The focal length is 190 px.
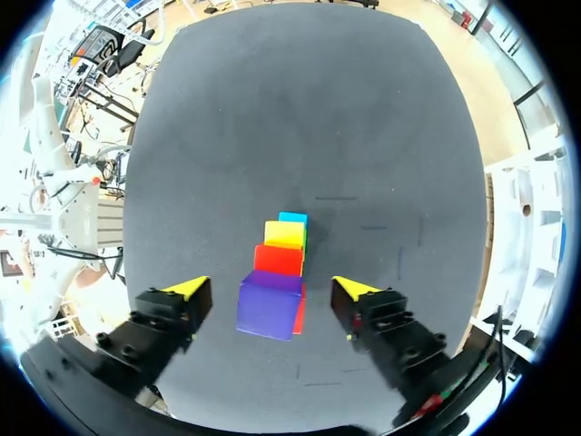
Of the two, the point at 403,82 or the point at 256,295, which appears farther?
the point at 403,82

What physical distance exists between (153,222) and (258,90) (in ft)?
0.87

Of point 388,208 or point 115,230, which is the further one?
point 115,230

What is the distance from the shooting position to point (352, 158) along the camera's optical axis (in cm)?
22.5

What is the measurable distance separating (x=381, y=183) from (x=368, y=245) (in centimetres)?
8.1

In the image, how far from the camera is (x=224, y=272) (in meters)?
0.24

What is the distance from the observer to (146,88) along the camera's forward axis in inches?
50.91

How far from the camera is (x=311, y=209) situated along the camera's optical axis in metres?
0.23

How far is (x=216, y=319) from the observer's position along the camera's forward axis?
24.2cm

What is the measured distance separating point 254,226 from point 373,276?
6.55 inches

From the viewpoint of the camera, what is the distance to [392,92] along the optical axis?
217 millimetres

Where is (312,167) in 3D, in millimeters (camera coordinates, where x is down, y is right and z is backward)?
(-55, 43, -233)

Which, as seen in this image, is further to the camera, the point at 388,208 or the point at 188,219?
the point at 188,219

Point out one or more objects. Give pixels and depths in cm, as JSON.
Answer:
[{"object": "red cubes", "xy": [279, 260], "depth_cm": 11.7}, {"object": "purple cube", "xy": [270, 310], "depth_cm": 8.2}]

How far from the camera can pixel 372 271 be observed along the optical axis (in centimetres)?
21.5

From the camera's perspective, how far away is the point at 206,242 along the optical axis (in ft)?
0.81

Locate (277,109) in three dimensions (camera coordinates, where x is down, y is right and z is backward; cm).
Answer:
(-14.3, -0.2, -24.3)

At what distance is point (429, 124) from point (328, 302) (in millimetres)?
306
